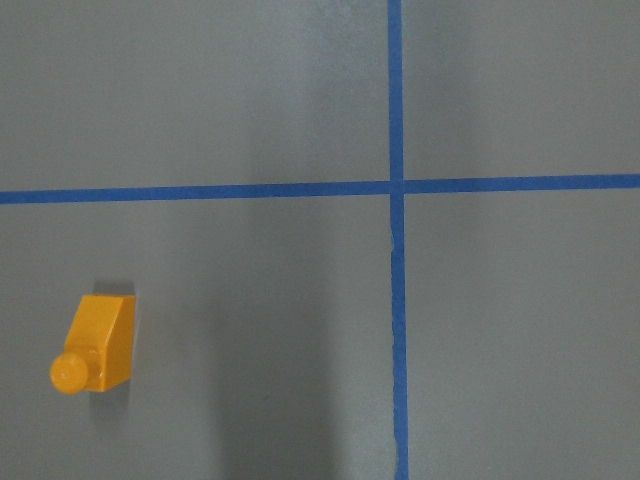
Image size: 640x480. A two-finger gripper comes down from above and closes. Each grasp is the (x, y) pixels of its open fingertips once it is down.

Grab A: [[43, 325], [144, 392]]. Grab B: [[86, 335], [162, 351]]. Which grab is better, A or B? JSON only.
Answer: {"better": "A", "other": "slips"}

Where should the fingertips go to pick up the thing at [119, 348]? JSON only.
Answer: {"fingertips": [[58, 337], [133, 343]]}

